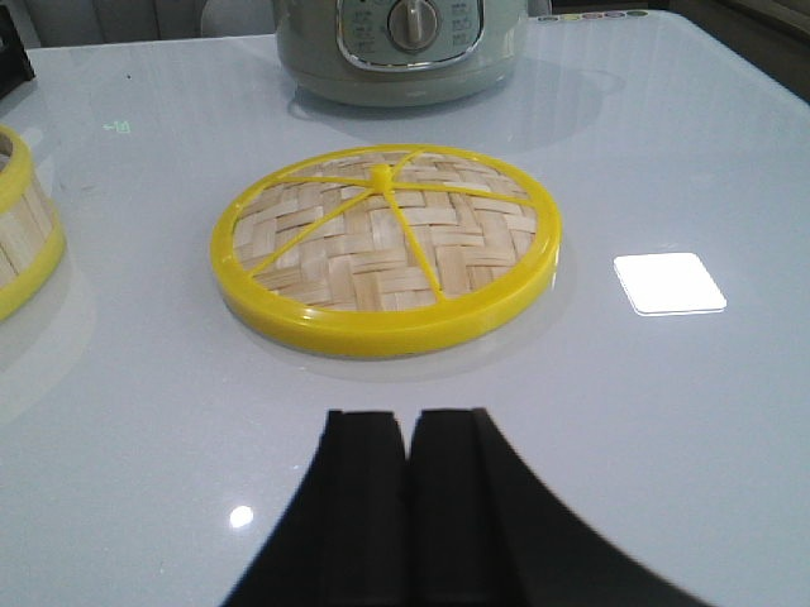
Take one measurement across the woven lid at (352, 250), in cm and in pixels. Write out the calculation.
True span ≈ 20.8 cm
Opposite edges: (211, 250), (556, 250)
Apparent span = 556 - 211 = 345 px
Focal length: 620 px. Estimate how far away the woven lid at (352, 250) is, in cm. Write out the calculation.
Distance from the camera = focal length · true span / apparent span = 620 · 20.8 / 345 = 37.4 cm
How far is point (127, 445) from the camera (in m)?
0.292
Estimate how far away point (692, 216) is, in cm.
42.1
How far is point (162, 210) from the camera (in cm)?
46.5
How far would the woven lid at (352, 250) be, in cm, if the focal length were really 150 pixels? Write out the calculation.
Distance from the camera = focal length · true span / apparent span = 150 · 20.8 / 345 = 9.0 cm
